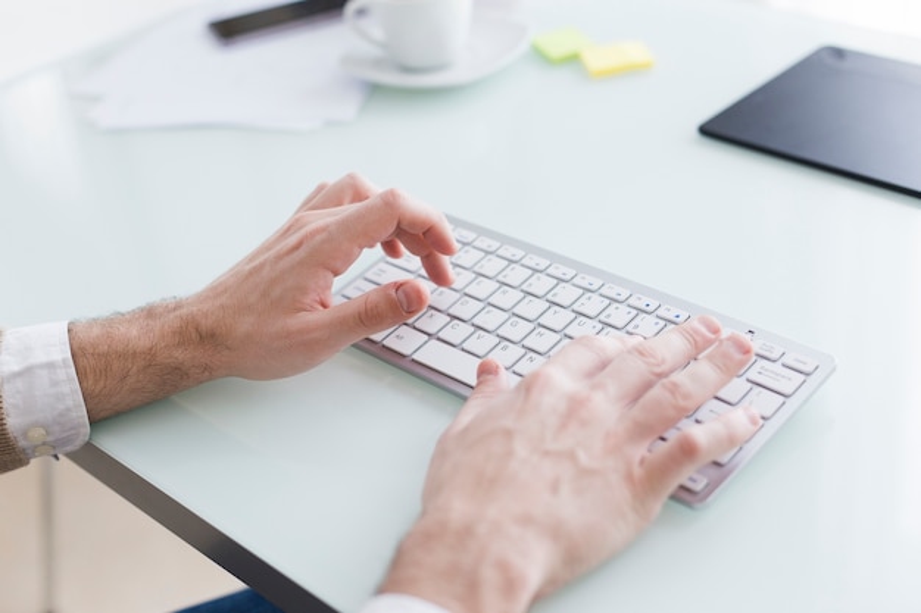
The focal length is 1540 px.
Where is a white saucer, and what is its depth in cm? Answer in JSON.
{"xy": [467, 69], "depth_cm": 115.5}
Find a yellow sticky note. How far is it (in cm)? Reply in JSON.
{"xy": [615, 58], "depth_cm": 116.7}
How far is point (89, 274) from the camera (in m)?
0.97
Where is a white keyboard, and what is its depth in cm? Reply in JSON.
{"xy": [559, 310], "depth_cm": 85.9}
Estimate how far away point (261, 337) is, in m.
0.85
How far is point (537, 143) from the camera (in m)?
1.07
